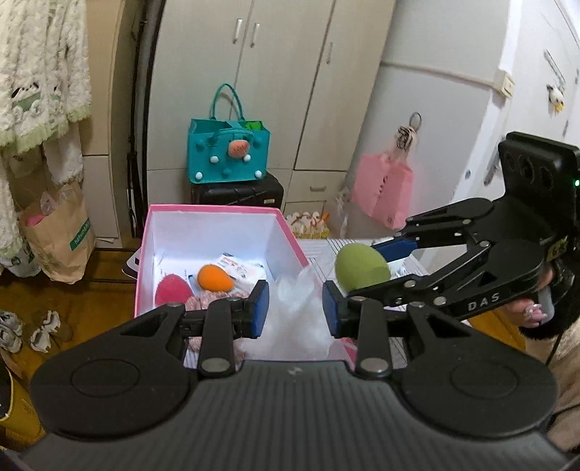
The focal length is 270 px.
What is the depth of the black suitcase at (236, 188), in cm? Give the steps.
Actual size ≈ 36.3 cm
Endpoints: (191, 186), (283, 191)
Size in pixels = sqrt((283 - 191)^2 + (191 - 186)^2) = 92 px
Depth = focal length * actual size / size in pixels = 270 * 36.3 / 92 = 106.5 cm
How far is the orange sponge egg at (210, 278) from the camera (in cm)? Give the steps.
Actual size ≈ 4.8 cm
Endpoints: (197, 278), (231, 278)
Size in pixels = 231 - 197 = 34 px
Depth = focal length * actual size / size in pixels = 270 * 4.8 / 34 = 38.1 cm
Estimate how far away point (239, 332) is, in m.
0.105
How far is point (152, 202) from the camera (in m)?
1.070
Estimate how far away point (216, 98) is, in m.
0.910
